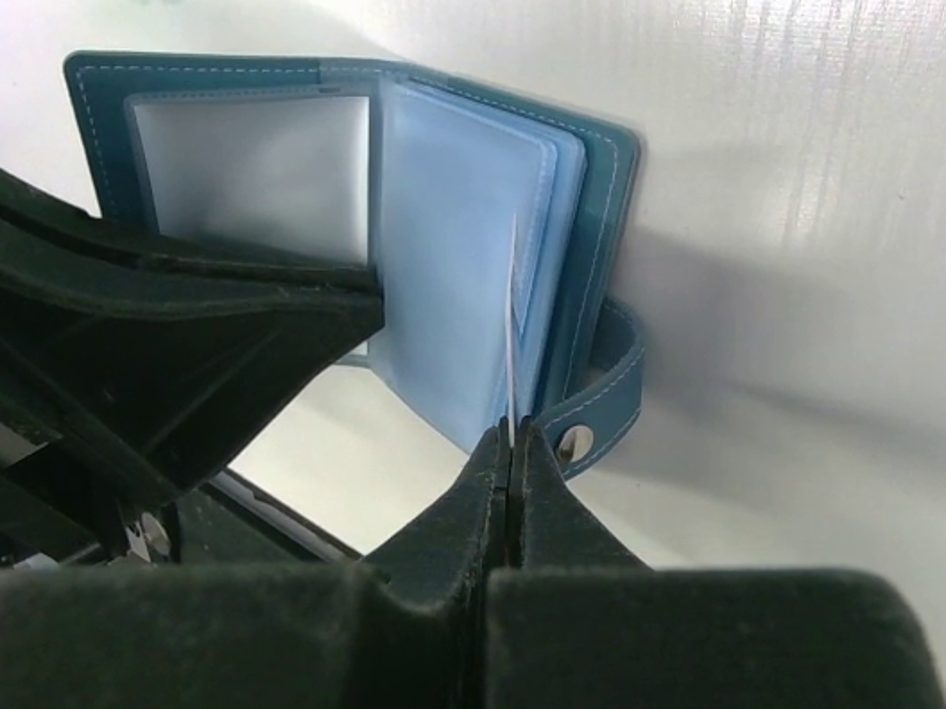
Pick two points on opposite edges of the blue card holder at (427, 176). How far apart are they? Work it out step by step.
Real size ≈ 14.3 cm
Opposite edges: (86, 150), (631, 314)
Size in pixels = √((631 − 86)² + (314 − 150)²) = 569 px
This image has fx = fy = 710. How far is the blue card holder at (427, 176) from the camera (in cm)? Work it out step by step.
Distance from the camera = focal length × real size / size in pixels = 710 × 14.3 / 569 = 17.8 cm
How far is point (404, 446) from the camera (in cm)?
25.8
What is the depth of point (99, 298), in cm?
15.0
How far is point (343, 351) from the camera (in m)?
0.218
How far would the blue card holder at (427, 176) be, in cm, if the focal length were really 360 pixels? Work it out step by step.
Distance from the camera = focal length × real size / size in pixels = 360 × 14.3 / 569 = 9.0 cm
